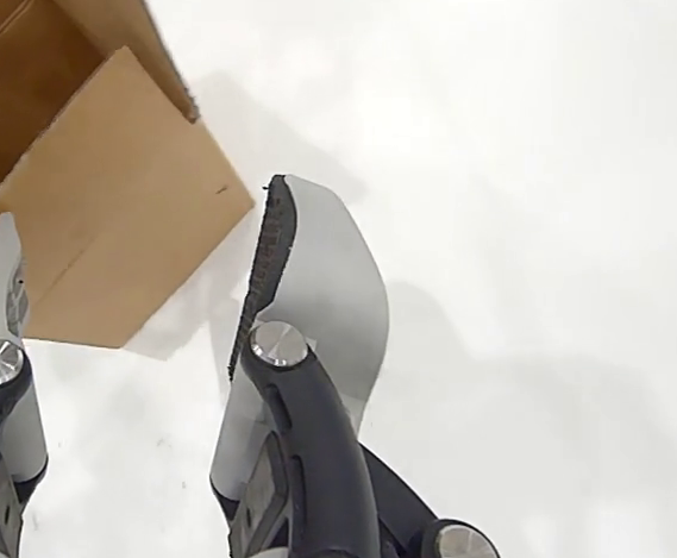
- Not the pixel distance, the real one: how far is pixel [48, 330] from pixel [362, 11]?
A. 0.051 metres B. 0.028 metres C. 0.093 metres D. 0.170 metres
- D.
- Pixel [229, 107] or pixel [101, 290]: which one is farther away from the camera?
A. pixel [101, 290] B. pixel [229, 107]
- B.
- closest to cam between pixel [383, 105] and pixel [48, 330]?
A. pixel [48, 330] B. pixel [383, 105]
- A.
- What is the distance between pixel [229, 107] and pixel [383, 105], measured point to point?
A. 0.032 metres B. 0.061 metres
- B.
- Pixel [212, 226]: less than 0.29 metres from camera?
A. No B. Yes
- B.
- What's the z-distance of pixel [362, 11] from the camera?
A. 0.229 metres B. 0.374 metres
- A.
